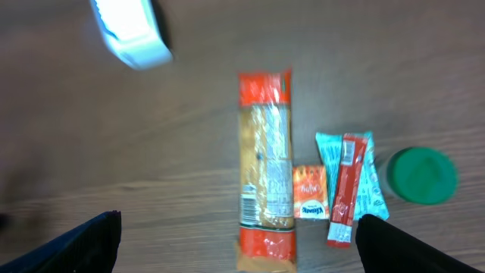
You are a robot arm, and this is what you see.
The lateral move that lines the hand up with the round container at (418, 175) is 201 mm right.
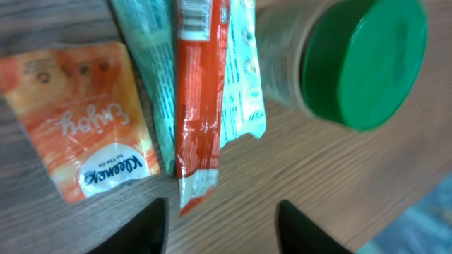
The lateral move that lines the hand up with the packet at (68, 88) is 70 mm left.
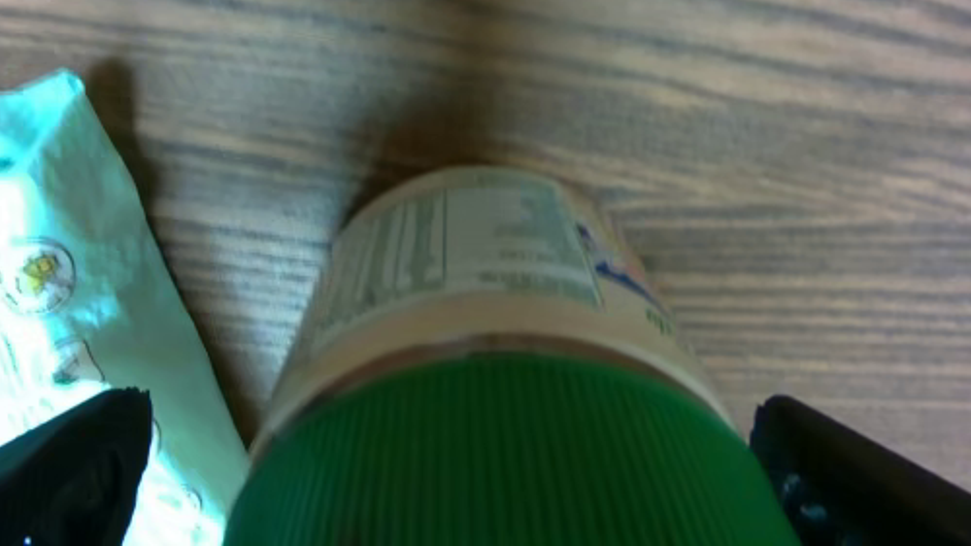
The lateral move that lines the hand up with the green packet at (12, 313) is 71 mm left.
